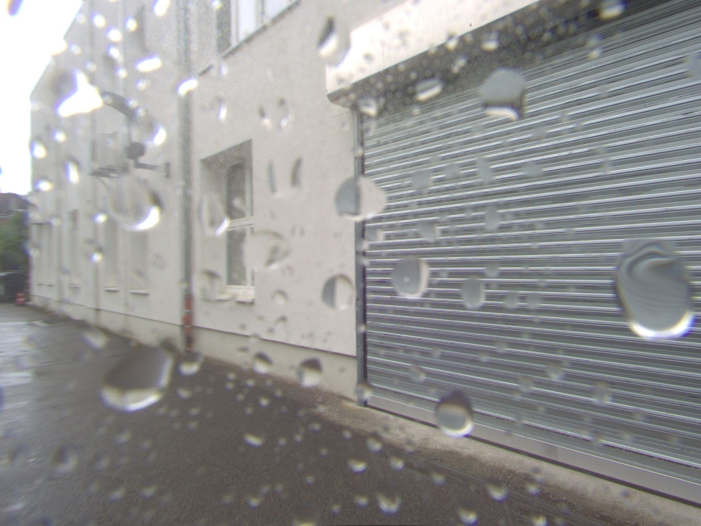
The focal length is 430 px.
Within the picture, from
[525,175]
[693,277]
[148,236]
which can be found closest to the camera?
[693,277]

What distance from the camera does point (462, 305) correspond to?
3.76 meters

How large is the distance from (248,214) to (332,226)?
2.68m

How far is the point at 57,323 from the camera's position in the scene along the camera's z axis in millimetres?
12488

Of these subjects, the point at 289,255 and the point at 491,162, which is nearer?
the point at 491,162

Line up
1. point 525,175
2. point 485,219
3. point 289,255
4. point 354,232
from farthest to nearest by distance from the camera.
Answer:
point 289,255 → point 354,232 → point 485,219 → point 525,175

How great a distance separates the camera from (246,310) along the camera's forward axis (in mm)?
6549

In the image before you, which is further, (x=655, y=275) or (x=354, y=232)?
(x=354, y=232)

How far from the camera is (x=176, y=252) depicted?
814 centimetres

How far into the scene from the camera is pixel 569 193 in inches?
122

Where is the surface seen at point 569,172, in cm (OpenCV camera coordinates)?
(163, -64, 310)

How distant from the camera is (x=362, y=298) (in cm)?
475

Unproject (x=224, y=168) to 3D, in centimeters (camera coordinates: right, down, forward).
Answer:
(-227, -165, 795)

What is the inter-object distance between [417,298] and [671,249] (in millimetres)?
2127

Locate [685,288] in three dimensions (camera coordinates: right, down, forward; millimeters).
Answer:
(2126, 157, 2609)

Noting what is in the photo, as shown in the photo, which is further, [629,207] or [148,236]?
[148,236]

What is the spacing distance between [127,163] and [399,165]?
803 cm

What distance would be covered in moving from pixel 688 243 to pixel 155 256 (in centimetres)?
875

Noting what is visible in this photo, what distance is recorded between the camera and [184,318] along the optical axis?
778cm

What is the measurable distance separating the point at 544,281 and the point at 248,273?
5.14m

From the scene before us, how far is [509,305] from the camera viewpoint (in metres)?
3.45

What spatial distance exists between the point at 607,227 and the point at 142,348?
8523 millimetres

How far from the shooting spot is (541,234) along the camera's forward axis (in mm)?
3274
